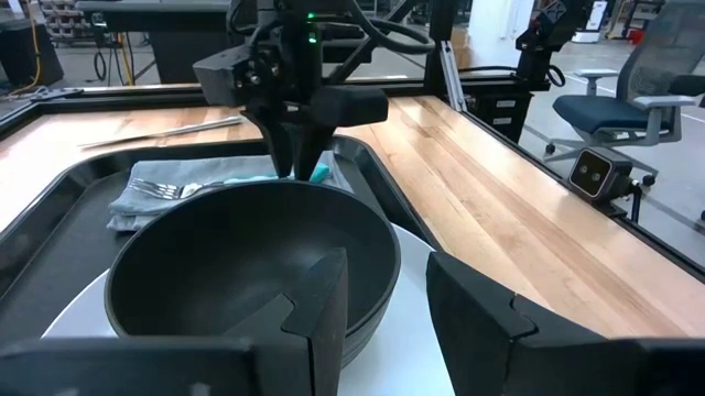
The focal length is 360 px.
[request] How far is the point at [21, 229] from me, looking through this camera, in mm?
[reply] 327 millimeters
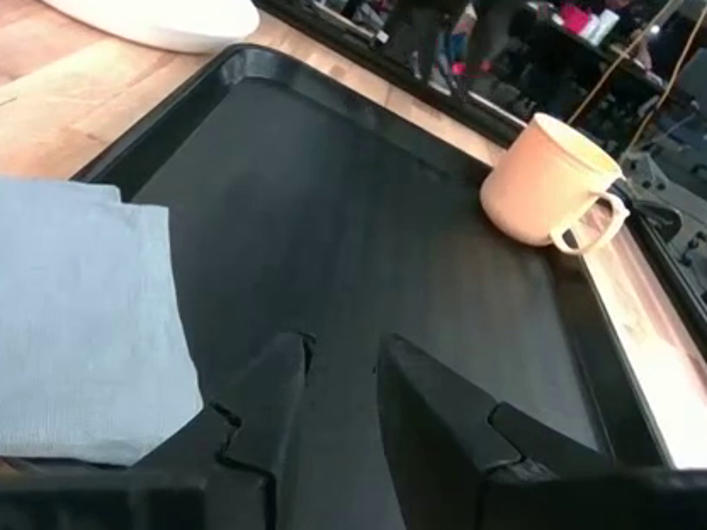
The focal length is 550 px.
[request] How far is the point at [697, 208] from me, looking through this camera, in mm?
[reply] 4106 millimeters
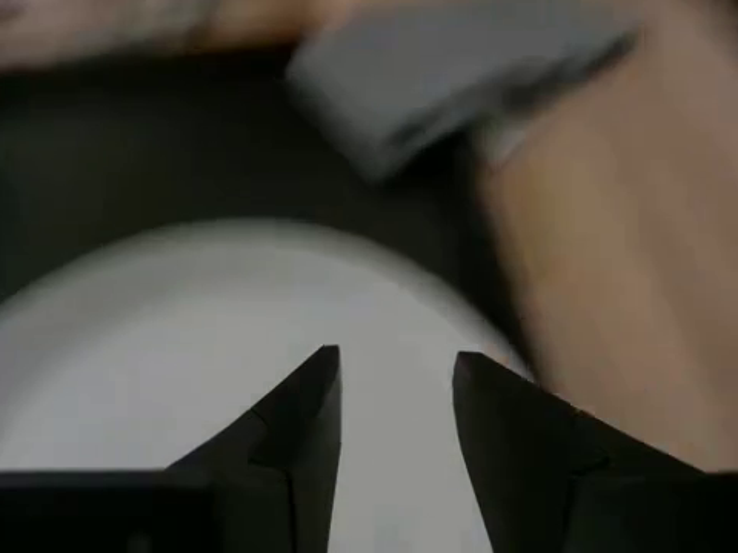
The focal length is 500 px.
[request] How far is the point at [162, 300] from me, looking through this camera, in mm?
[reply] 265 millimeters
